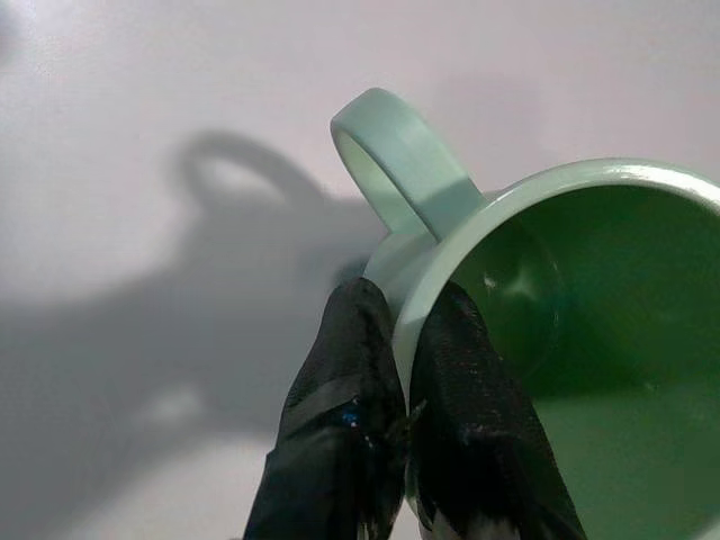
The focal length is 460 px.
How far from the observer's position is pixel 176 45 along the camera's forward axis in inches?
5.37

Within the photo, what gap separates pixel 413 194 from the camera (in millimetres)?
81

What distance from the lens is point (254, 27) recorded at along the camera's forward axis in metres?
0.145

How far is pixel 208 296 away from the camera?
0.138 m

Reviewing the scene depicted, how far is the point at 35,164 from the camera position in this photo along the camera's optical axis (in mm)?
123

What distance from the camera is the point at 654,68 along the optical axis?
213 millimetres

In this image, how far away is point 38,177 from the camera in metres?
0.123

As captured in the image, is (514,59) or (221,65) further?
(514,59)

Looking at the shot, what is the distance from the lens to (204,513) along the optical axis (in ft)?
0.447

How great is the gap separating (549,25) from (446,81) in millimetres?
60

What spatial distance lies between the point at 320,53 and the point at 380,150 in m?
0.087

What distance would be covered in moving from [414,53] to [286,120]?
0.183 feet

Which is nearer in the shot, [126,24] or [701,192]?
[701,192]

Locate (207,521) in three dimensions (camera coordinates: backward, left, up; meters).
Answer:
(-0.137, 0.046, -0.077)

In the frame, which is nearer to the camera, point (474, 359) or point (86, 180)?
point (474, 359)

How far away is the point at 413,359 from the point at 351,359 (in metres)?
0.014

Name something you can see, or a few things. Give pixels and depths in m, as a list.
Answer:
- pale green mug [539,339]: 0.155 m

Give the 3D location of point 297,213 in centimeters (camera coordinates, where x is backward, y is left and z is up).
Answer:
(-14.7, 2.0, 1.6)
